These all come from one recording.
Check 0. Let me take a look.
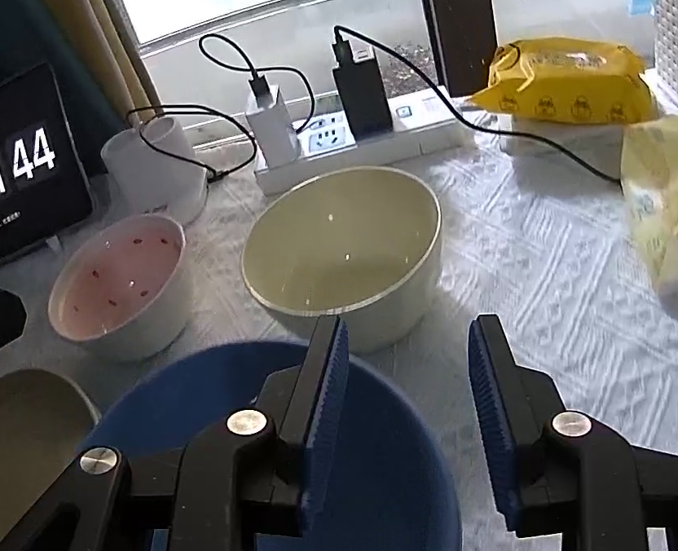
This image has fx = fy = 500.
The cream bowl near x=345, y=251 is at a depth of 34.1 cm.
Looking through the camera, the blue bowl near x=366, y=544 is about 21.7 cm away.
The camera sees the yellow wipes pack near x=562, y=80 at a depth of 33.3 cm.
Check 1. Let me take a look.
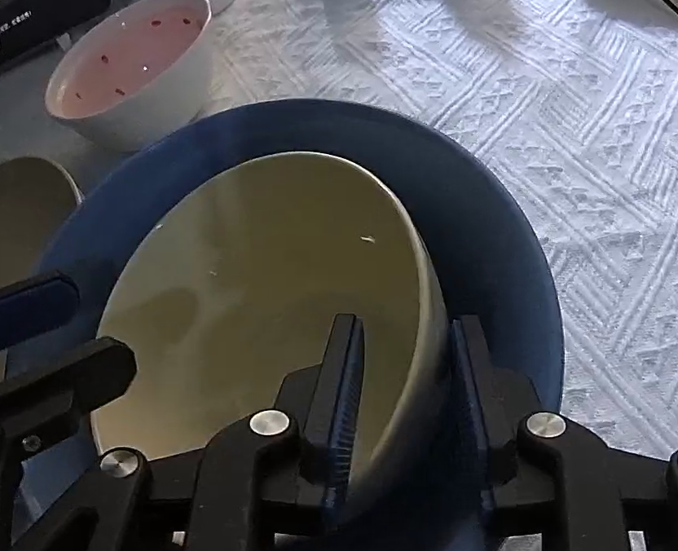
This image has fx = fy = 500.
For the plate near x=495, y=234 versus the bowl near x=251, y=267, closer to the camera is the plate.
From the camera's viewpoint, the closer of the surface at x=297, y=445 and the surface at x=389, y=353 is the surface at x=297, y=445.
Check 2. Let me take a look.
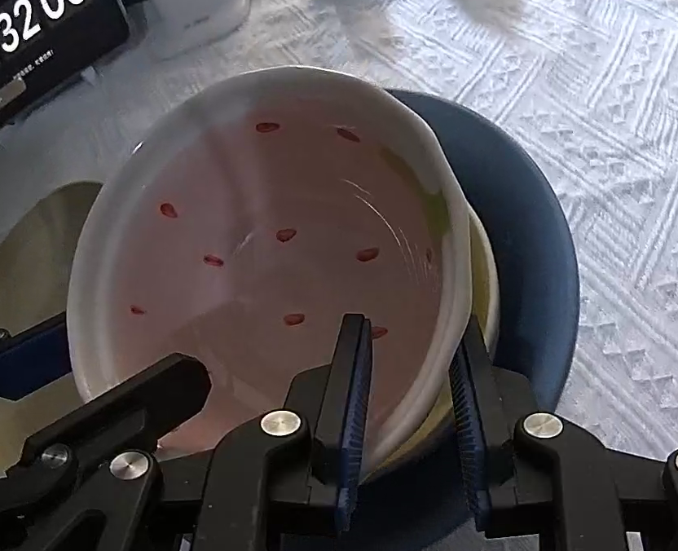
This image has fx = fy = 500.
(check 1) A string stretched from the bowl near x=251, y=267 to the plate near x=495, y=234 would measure 8.4 cm.
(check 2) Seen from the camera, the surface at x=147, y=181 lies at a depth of 15.4 cm.
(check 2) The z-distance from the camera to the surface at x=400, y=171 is 13.2 cm.
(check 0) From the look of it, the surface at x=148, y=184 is 45.6 cm from the camera.
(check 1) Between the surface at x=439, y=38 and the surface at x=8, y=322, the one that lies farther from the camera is the surface at x=439, y=38.
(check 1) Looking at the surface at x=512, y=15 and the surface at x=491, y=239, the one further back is the surface at x=512, y=15.
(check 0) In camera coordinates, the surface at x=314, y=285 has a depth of 33.4 cm.
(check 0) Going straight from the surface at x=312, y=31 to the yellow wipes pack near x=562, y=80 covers 165.8 cm.
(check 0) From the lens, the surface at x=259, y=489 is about 7.5 cm away.
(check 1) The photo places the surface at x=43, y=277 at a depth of 13.7 cm.
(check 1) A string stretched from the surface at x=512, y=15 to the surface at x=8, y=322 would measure 32.0 cm.
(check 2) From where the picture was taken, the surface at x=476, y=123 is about 15.4 cm away.
